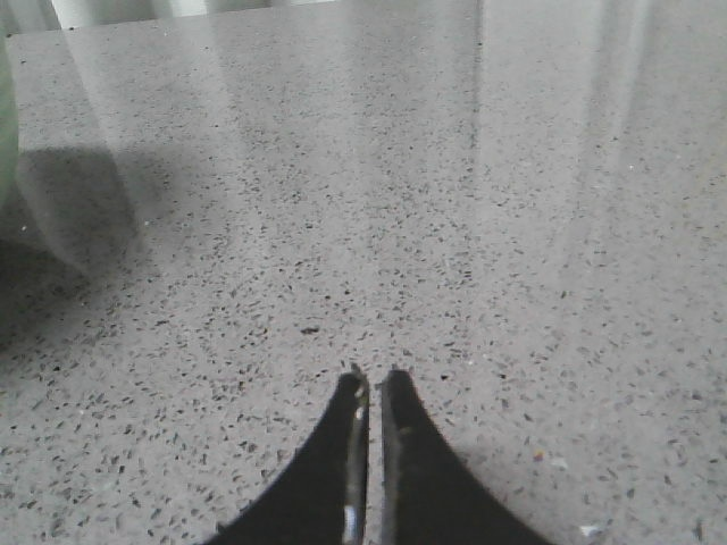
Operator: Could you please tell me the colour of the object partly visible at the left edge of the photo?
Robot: Pale green
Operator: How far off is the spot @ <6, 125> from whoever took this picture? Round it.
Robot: ~0.21 m
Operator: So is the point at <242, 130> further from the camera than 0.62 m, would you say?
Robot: No
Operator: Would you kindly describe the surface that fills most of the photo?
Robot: A speckled, stone-like countertop
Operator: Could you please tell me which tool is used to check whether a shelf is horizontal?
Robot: A spirit level
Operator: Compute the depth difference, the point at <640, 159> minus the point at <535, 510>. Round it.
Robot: ~0.13 m
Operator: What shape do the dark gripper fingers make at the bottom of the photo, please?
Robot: A triangle, narrowing towards the top
